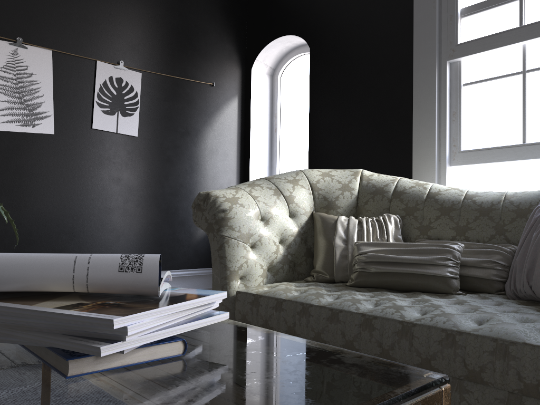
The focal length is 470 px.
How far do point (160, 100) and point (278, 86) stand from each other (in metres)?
1.37

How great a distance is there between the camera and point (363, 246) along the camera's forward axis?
239 centimetres

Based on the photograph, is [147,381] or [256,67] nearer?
[147,381]

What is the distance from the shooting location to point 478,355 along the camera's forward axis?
1.46 meters

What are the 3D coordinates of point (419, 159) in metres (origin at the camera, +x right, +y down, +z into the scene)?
(1.05, -0.37, 3.30)

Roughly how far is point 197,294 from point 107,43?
3810 millimetres

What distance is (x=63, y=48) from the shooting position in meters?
3.70

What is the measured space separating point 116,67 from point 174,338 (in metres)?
3.80

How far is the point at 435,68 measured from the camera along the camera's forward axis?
323 cm

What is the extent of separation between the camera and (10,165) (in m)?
3.43

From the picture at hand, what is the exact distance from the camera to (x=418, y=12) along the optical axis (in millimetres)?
3341

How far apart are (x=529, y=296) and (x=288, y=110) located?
3.47 meters

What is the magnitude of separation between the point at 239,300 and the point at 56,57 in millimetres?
2600

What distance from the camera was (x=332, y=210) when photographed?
285 centimetres

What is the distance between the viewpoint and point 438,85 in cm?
325

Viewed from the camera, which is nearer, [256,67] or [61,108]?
[61,108]

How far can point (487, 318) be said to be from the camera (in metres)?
1.60

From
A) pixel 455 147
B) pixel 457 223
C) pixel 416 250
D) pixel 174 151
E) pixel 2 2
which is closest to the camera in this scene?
pixel 416 250

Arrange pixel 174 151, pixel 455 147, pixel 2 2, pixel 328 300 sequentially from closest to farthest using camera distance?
pixel 328 300
pixel 455 147
pixel 2 2
pixel 174 151

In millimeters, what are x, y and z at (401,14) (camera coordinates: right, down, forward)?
(1011, -1522, 3607)

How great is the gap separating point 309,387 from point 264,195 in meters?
2.20

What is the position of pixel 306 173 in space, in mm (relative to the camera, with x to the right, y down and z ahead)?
(228, -244, 2954)
